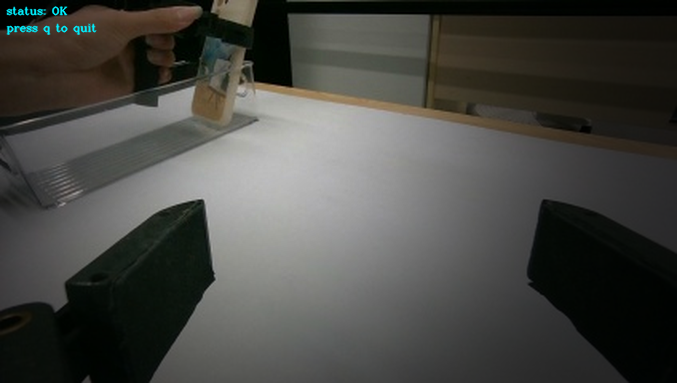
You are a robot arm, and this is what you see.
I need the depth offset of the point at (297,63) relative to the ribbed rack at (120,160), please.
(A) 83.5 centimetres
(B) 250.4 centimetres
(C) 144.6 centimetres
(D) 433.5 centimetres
(C) 144.6 centimetres
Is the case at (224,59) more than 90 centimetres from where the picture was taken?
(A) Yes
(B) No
(B) No
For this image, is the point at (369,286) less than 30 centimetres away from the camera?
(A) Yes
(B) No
(A) Yes
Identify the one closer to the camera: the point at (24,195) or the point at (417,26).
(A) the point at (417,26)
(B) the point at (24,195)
(B) the point at (24,195)
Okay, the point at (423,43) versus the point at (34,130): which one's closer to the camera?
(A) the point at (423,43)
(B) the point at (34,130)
(B) the point at (34,130)
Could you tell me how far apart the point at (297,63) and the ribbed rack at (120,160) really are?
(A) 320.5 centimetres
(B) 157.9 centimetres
(B) 157.9 centimetres
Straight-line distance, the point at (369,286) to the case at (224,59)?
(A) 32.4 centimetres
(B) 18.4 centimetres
(A) 32.4 centimetres
